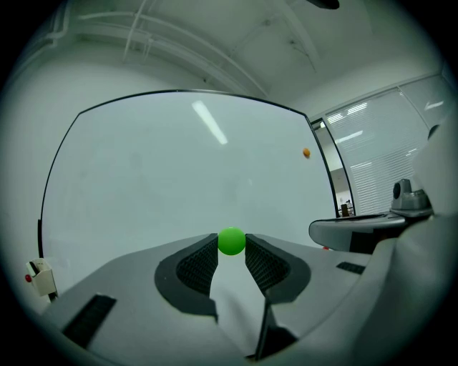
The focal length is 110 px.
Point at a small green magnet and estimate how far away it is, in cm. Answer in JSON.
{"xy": [230, 241], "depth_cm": 9.0}
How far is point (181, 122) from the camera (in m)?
0.267
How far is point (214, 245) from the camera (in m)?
0.080
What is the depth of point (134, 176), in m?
0.201
